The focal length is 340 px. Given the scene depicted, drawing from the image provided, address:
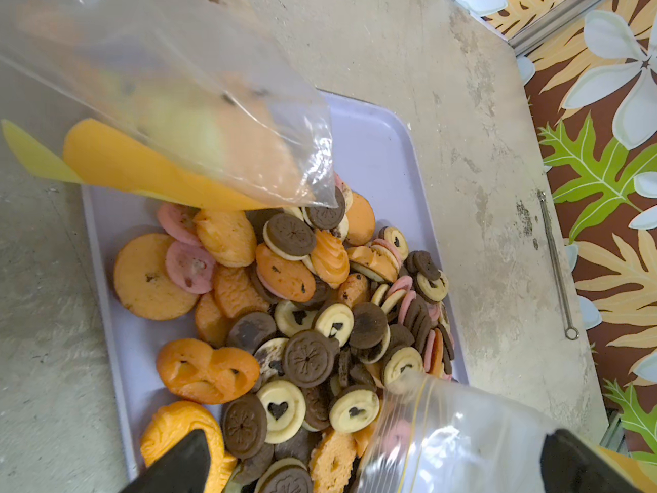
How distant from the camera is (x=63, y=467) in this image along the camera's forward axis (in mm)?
164

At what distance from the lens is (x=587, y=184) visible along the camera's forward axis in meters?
0.612

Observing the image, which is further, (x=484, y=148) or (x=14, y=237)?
(x=484, y=148)

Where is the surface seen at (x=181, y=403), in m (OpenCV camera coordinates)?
(-0.072, 0.074, 0.182)

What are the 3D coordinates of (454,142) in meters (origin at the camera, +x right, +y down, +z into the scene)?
(0.164, -0.126, 0.426)

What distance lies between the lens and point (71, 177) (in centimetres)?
16.1

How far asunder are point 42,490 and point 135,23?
17.7 cm

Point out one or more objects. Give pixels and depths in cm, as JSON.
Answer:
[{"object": "cookies", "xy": [310, 356], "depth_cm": 19.9}]

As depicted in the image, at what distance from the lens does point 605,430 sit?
528 mm

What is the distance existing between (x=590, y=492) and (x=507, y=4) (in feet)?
2.499

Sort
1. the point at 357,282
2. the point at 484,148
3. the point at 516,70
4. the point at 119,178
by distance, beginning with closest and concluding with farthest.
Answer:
the point at 119,178 < the point at 357,282 < the point at 484,148 < the point at 516,70

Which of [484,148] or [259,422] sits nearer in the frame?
[259,422]

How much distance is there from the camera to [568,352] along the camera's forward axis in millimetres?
500

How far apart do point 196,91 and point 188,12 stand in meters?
0.031

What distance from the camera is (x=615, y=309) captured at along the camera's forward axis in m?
0.579

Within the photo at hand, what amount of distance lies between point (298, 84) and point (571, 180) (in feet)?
2.306

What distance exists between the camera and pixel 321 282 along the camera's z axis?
0.230 metres

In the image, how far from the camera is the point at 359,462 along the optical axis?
0.734 ft
